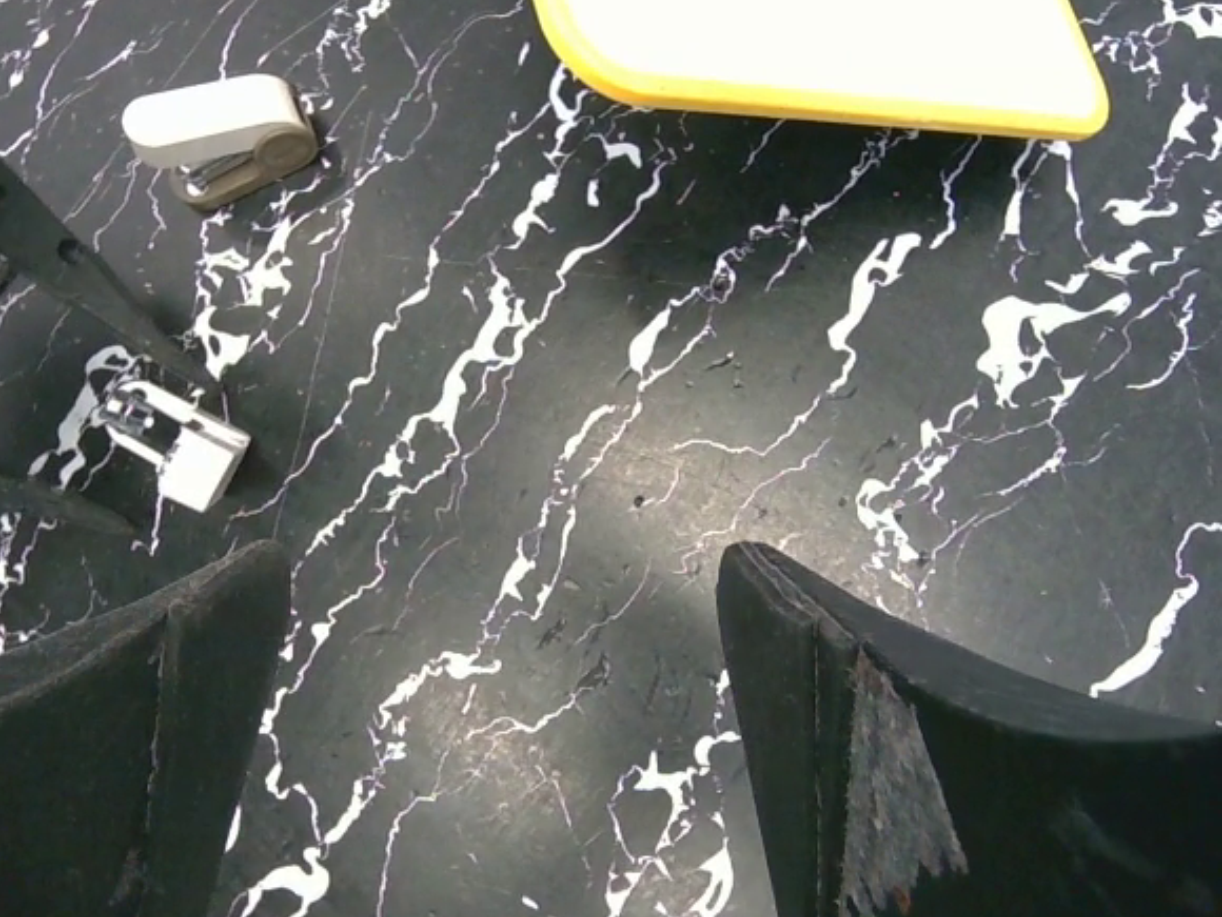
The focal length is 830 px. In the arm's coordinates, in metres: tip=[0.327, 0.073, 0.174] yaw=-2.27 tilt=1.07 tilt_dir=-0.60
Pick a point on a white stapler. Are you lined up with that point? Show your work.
White stapler: pixel (226, 138)
Where the gripper would land if lowered straight down: (593, 588)
Offset right in the image ≈ -0.133 m
Offset up in the image ≈ 0.169 m
Image right, in the arm's axes = (cos(yaw), sin(yaw)) = (cos(-2.27), sin(-2.27)) = (-0.644, -0.765)
Image up, in the arm's axes = (-sin(yaw), cos(yaw)) = (0.765, -0.644)
Move = offset right × image right + offset up × image up = -0.133 × (-0.644, -0.765) + 0.169 × (0.765, -0.644) = (0.215, -0.007) m
New position = tip + move = (0.327, 0.073) + (0.215, -0.007) = (0.542, 0.066) m
Length of the move = √(0.215² + (-0.007)²) = 0.215 m
Lined up (within 0.02 m)? 0.215 ≥ 0.02, so no
